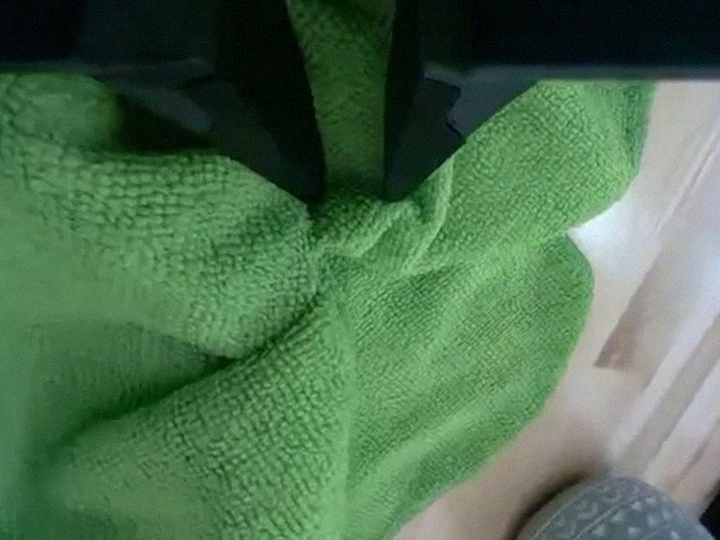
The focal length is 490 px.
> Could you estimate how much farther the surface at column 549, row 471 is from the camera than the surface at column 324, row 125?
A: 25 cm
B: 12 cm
B
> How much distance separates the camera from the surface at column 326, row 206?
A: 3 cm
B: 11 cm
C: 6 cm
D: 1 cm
B
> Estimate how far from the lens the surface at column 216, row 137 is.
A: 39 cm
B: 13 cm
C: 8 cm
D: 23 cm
C
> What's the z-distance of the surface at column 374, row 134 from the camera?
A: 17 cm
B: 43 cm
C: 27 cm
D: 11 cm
D
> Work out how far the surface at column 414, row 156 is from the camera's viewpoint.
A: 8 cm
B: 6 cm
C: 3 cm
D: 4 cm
A
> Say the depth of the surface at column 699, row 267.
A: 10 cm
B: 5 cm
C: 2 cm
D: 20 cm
D
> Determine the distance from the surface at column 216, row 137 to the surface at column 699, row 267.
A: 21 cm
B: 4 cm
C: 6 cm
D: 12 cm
A
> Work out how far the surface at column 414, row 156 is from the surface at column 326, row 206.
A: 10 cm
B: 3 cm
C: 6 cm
B
